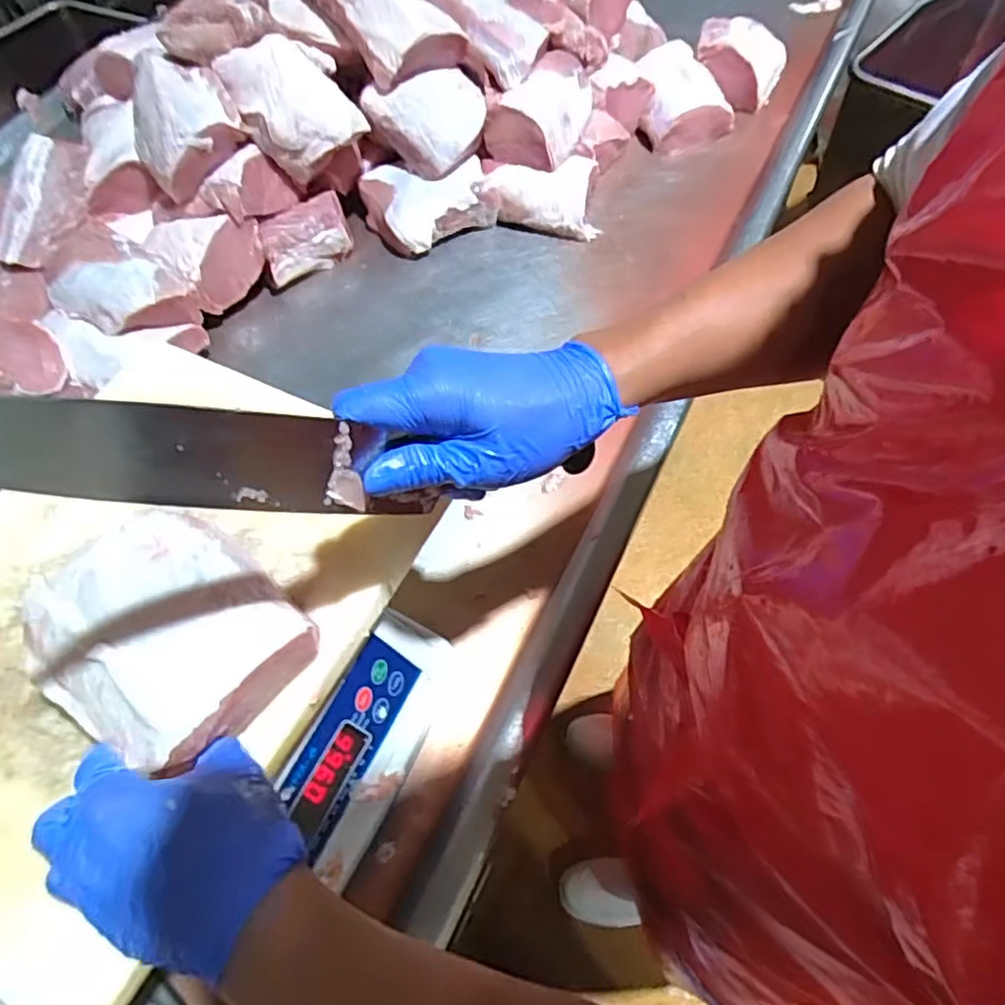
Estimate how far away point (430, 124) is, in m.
0.805
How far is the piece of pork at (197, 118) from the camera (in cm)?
75.5
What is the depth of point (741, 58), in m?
0.902
